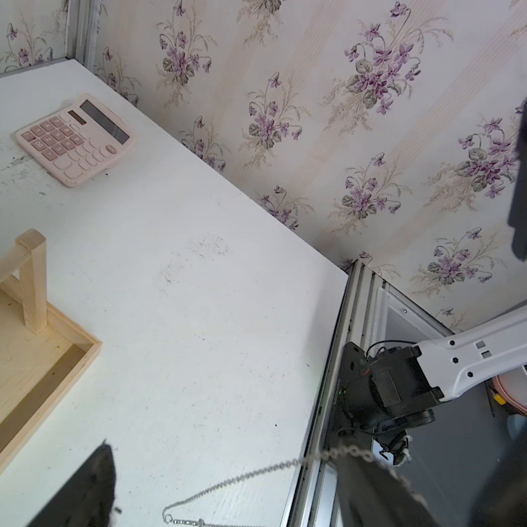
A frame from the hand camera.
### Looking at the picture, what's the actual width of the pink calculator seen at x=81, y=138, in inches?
about 5.8 inches

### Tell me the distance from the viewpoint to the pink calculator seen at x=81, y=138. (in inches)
about 21.1 inches

